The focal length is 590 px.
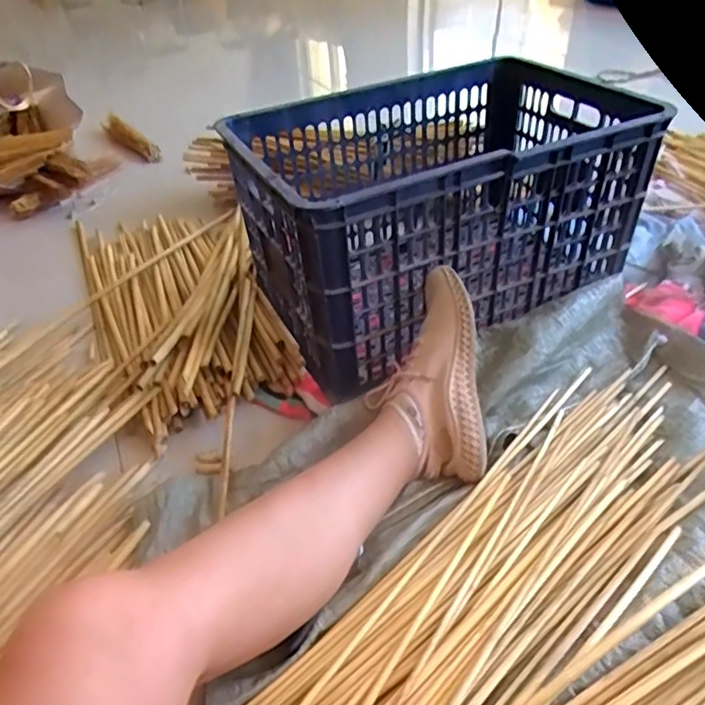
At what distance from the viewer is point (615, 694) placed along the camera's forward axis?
1.452 ft

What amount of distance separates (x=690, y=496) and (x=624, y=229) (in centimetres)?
39.4

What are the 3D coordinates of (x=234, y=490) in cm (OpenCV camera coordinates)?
(-12.8, 15.0, 64.4)

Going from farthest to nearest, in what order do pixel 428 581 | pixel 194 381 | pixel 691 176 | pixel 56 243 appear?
1. pixel 56 243
2. pixel 691 176
3. pixel 194 381
4. pixel 428 581

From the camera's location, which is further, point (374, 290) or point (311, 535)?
point (374, 290)

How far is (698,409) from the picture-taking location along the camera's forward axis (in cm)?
67.3

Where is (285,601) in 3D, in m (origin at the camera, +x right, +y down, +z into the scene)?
(-0.054, 0.201, 0.479)

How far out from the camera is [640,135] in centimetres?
69.2

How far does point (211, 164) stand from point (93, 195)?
37.8cm

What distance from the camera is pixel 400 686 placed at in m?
0.467

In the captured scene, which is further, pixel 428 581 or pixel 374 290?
pixel 374 290

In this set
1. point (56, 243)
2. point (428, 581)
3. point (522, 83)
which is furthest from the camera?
point (56, 243)

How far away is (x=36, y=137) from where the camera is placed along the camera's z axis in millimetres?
1309

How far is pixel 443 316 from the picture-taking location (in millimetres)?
648

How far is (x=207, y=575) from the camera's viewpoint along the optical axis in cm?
43.8

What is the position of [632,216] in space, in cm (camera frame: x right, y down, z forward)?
(37.2, -18.1, 78.9)

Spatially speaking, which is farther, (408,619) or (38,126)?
(38,126)

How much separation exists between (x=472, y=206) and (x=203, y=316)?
1.311ft

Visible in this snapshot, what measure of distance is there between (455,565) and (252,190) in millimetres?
505

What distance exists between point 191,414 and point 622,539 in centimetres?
51.6

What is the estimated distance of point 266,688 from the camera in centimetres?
49.7

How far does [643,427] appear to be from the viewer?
66.0 cm

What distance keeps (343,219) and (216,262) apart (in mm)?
448
